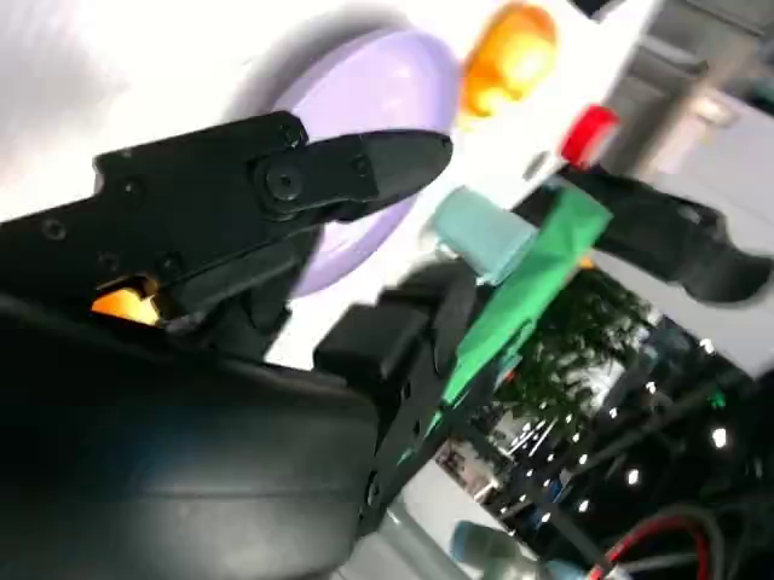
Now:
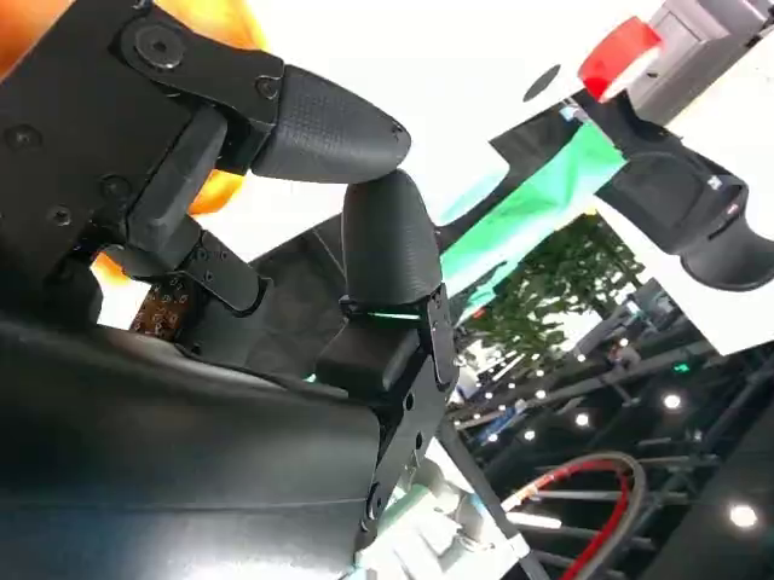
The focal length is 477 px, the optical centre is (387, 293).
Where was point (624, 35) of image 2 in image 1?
[586, 117]
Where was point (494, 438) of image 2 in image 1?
[546, 517]
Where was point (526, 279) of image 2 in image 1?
[541, 343]
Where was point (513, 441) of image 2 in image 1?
[568, 517]
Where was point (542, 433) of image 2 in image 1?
[596, 500]
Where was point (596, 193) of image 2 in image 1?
[593, 246]
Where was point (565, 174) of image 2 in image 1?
[563, 233]
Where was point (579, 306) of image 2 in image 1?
[599, 359]
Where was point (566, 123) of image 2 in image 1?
[553, 192]
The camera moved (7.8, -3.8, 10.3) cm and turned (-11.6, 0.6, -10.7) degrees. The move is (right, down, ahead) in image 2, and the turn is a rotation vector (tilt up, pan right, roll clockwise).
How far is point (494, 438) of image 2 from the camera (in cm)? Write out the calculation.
In image 1: (546, 517)
Lens distortion: small
Without the rotation = (546, 517) rotated by (11.6, -0.6, 10.7) degrees = (497, 431)
Disparity in y = 431 − 438 = -7 px, too small to triangulate
Estimated depth ≈ 563.1 cm
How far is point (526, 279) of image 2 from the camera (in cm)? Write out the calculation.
In image 1: (541, 343)
Lens distortion: small
Without the rotation = (541, 343) rotated by (11.6, -0.6, 10.7) degrees = (532, 274)
Disparity in x = 532 − 526 = 6 px, too small to triangulate
Estimated depth ≈ 417.8 cm
